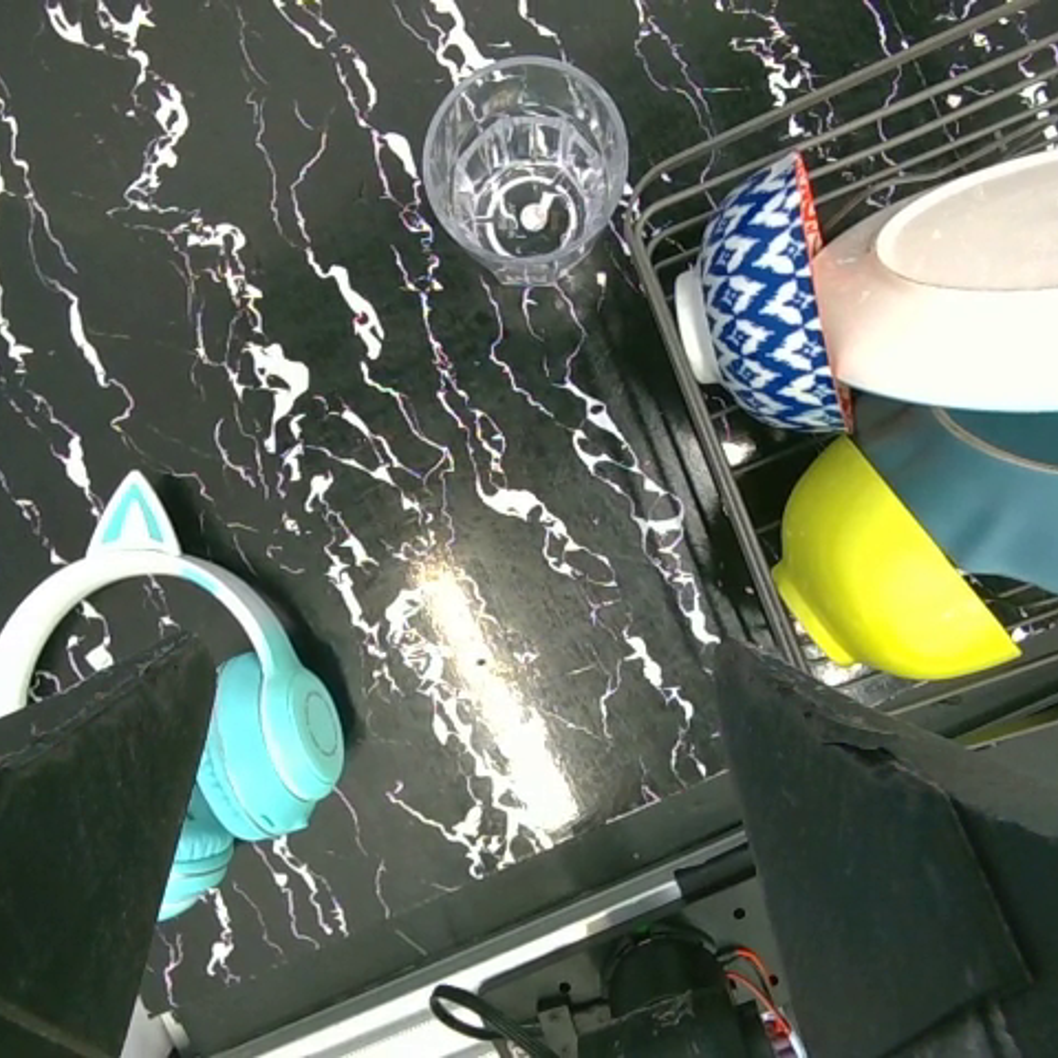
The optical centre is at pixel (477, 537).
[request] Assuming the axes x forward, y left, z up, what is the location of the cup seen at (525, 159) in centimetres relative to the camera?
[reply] [43.2, -2.4, 19.1]
